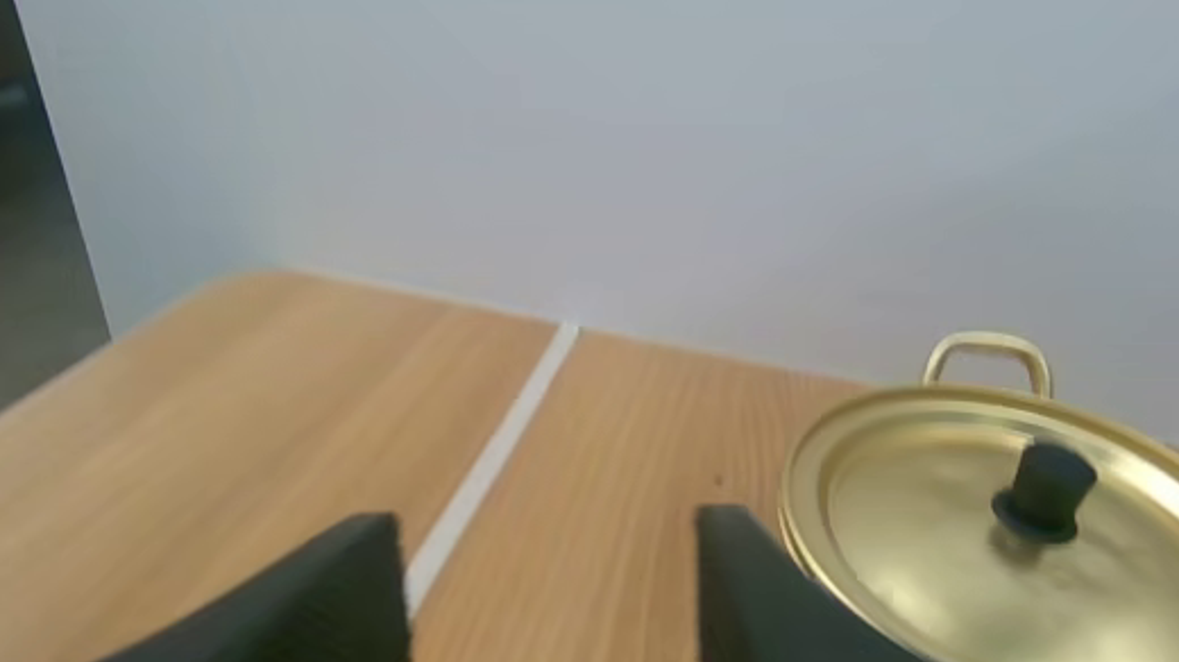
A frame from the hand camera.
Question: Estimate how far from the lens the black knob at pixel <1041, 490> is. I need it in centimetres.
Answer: 27.8 centimetres.

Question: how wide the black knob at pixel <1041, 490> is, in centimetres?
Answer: 2.2 centimetres.

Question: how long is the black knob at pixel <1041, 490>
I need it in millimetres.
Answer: 33 millimetres.

